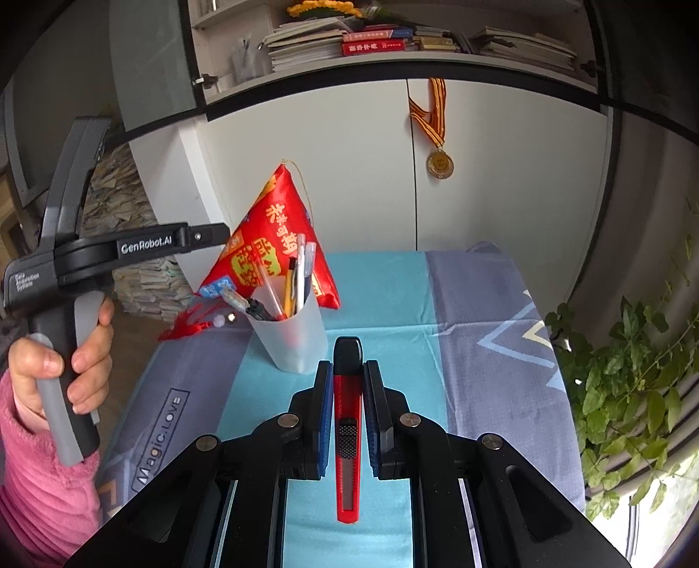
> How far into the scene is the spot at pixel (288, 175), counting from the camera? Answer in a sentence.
The spot at pixel (288, 175) has a depth from the camera of 13.2 in.
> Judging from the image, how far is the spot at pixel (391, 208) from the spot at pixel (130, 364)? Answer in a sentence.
The 3D distance between the spot at pixel (391, 208) and the spot at pixel (130, 364) comes to 56.7 in.
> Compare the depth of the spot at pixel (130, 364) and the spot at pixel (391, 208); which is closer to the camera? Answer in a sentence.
For the spot at pixel (130, 364) versus the spot at pixel (391, 208), closer to the camera is the spot at pixel (391, 208).
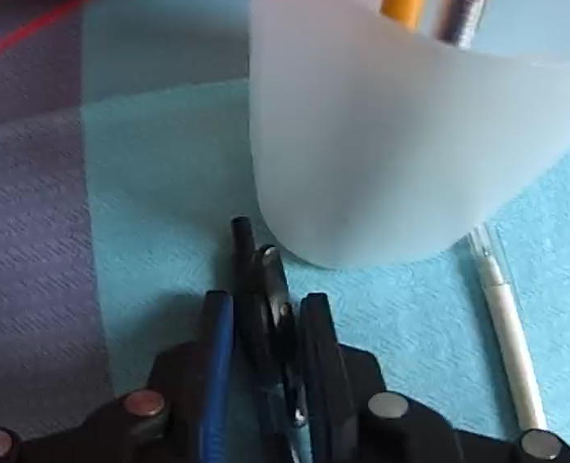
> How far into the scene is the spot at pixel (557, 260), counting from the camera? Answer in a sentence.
The spot at pixel (557, 260) has a depth from the camera of 5.6 in.
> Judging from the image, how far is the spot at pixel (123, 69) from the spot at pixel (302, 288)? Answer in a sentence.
The 3D distance between the spot at pixel (123, 69) and the spot at pixel (302, 288) comes to 3.6 in.
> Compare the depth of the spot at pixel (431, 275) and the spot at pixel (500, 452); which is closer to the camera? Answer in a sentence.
For the spot at pixel (431, 275) versus the spot at pixel (500, 452), closer to the camera is the spot at pixel (500, 452).
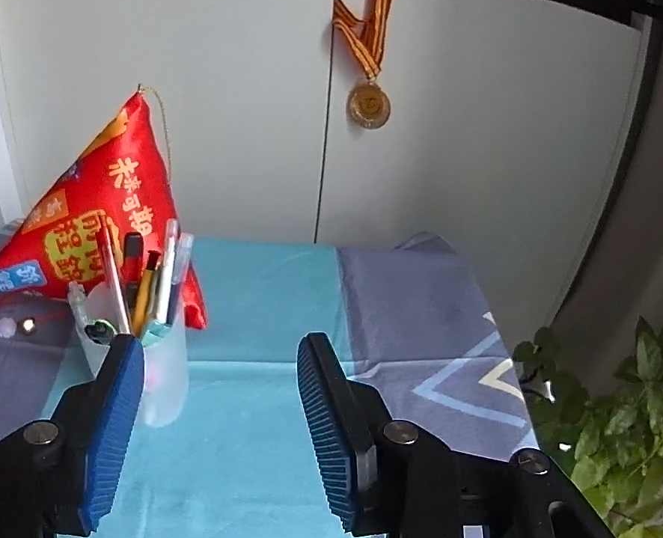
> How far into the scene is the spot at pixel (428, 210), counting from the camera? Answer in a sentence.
The spot at pixel (428, 210) has a depth from the camera of 29.5 in.
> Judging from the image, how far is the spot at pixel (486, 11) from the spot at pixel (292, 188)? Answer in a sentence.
The 3D distance between the spot at pixel (486, 11) and the spot at pixel (292, 188) comes to 15.9 in.
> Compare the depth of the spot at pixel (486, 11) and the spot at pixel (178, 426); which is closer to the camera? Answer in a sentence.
For the spot at pixel (486, 11) versus the spot at pixel (178, 426), closer to the camera is the spot at pixel (178, 426).
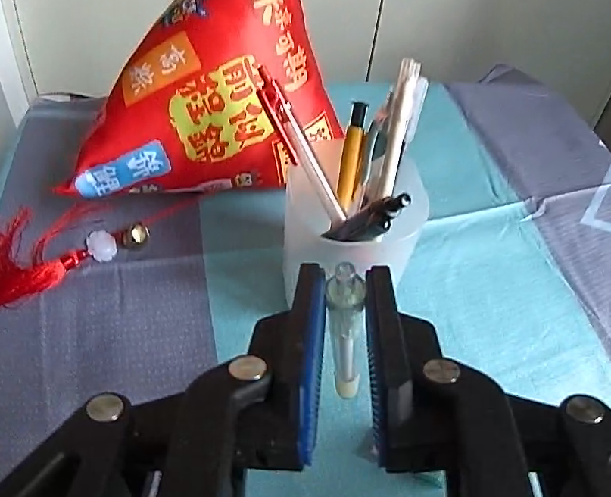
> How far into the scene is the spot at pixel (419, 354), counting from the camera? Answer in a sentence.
The spot at pixel (419, 354) has a depth from the camera of 3.5 in.
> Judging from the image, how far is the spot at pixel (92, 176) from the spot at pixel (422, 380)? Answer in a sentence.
The 3D distance between the spot at pixel (92, 176) and the spot at pixel (422, 380) comes to 9.0 in.
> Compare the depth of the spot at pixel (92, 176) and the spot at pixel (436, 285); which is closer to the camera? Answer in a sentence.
For the spot at pixel (92, 176) versus the spot at pixel (436, 285), closer to the camera is the spot at pixel (92, 176).
